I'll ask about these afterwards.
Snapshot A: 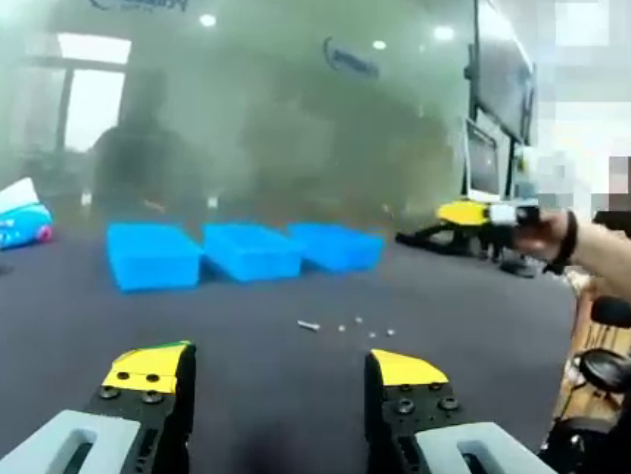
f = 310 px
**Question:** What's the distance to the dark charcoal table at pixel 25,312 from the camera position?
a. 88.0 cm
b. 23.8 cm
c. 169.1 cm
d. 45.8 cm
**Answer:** b

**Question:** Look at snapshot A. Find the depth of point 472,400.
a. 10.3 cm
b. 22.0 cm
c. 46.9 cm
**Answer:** b

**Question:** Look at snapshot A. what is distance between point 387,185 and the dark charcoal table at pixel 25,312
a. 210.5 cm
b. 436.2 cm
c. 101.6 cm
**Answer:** c

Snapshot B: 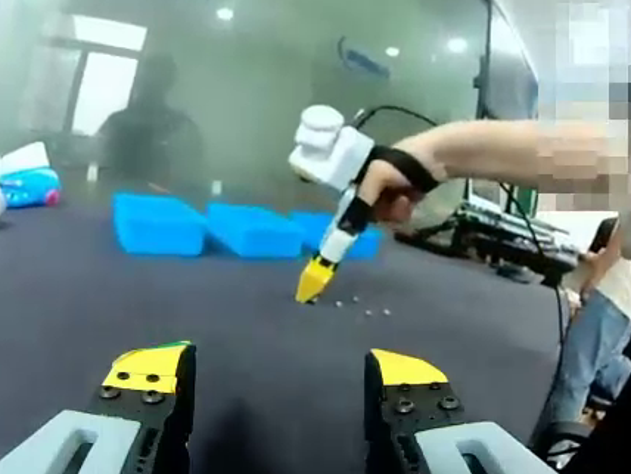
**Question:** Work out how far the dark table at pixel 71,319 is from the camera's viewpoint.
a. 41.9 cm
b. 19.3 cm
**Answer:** b

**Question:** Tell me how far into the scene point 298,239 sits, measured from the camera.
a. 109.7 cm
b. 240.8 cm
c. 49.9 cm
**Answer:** c

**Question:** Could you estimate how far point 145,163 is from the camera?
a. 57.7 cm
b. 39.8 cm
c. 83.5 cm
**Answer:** a

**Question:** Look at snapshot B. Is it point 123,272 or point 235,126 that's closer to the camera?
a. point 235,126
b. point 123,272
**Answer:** b

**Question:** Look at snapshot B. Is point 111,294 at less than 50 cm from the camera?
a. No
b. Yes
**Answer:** b

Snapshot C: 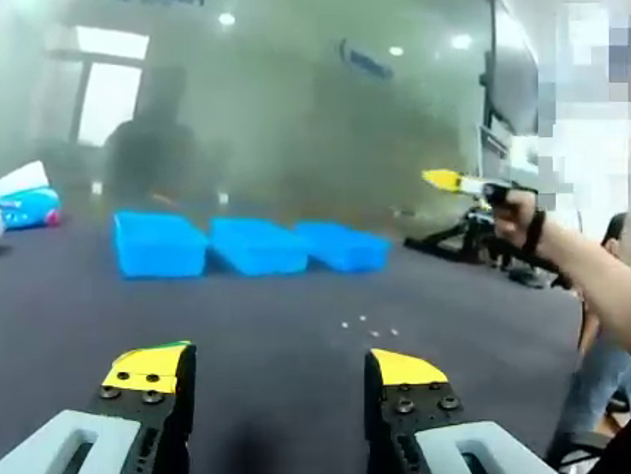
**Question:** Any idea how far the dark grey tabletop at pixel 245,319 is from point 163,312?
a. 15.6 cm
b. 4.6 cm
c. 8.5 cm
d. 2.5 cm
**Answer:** c

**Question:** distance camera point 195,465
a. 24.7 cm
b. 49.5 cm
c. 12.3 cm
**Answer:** c

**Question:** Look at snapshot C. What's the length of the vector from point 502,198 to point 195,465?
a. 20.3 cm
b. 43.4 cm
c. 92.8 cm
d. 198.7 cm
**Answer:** b

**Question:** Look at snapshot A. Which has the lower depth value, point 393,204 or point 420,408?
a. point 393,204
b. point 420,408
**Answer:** b

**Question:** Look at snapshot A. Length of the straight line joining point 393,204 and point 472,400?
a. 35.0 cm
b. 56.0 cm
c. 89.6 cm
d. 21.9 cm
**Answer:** c

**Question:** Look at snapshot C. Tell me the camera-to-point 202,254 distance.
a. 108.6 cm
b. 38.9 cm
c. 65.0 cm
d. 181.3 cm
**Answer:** b

